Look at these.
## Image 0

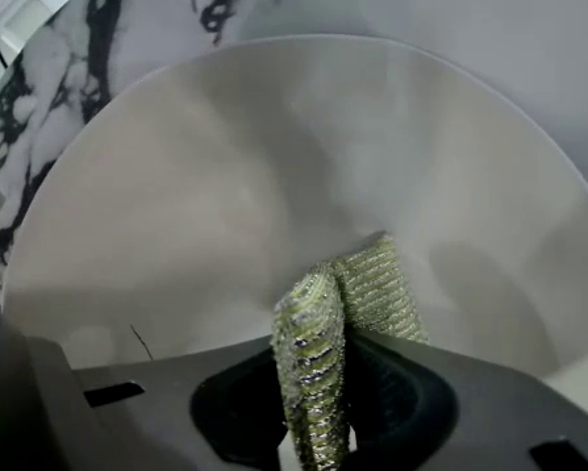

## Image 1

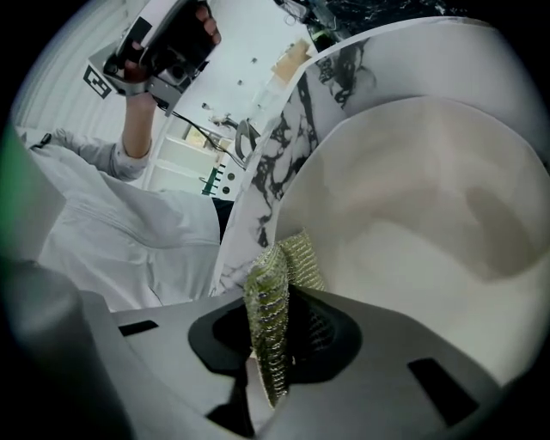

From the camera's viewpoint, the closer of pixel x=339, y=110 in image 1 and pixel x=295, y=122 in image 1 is pixel x=295, y=122 in image 1.
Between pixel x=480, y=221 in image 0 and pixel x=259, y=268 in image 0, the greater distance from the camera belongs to pixel x=259, y=268 in image 0.
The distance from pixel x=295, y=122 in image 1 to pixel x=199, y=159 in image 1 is 453 centimetres.
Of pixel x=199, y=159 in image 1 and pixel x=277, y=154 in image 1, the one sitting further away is pixel x=199, y=159 in image 1.
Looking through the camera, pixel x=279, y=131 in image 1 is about 12 centimetres away.
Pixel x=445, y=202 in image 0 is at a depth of 9 centimetres.
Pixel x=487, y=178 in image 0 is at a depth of 8 centimetres.
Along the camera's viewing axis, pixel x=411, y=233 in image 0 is 10 centimetres out.
